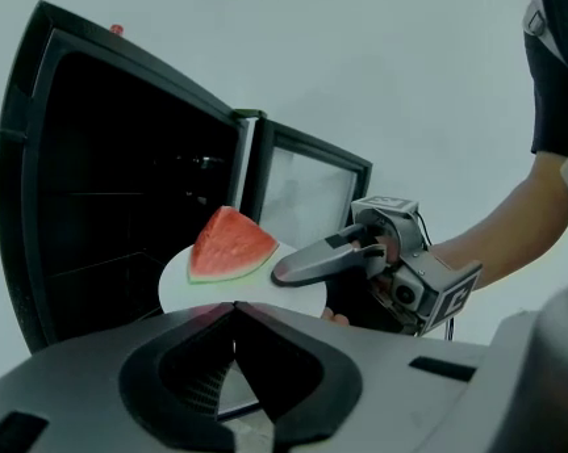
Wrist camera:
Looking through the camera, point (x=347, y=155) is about 51.8 cm away.
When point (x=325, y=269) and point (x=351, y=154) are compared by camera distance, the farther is point (x=351, y=154).
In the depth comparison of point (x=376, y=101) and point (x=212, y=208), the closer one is point (x=212, y=208).
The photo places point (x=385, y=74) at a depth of 53.2 cm.
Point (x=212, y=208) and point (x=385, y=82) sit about 66.6 cm from each other.
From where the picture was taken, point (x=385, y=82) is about 53.9 cm away.
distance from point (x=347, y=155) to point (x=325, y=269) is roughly 42.5 cm
